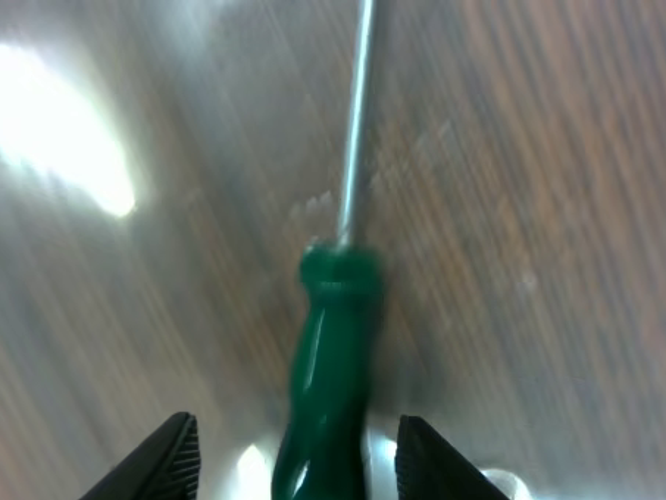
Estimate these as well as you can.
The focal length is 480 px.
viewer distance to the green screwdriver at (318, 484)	3.8 inches
